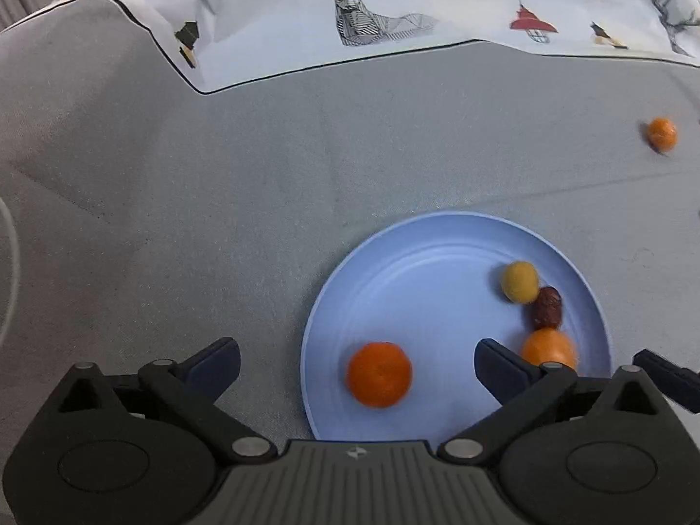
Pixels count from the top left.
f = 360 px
**Out of the yellowish fruit @ (520, 277) and the small orange fruit @ (379, 371), which is closer in?**
The small orange fruit

**Any idea how wide the small orange fruit @ (379, 371) is (cm)?**
~3.7 cm

